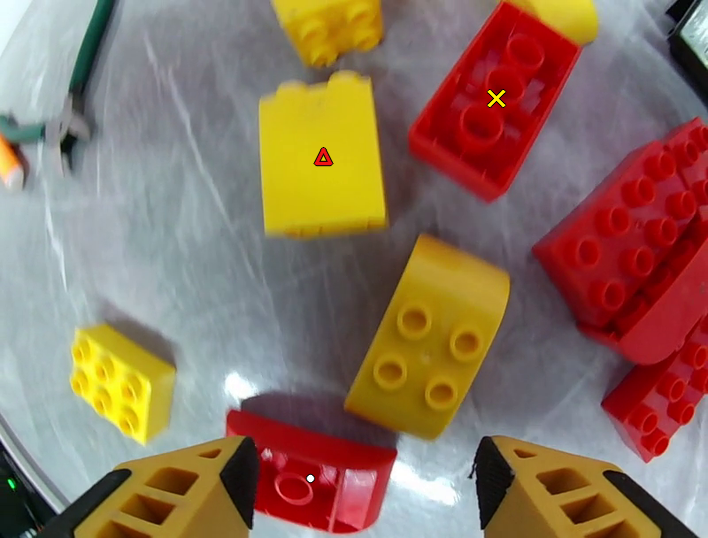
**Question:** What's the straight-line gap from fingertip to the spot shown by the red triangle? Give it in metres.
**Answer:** 0.079

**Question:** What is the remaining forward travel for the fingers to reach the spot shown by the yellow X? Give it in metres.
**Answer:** 0.049

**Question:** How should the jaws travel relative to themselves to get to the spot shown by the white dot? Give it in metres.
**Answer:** left: 0.020, then down: 0.026, then forward: 0.008

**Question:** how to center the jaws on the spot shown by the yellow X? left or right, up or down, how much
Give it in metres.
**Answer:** right: 0.036, then up: 0.086

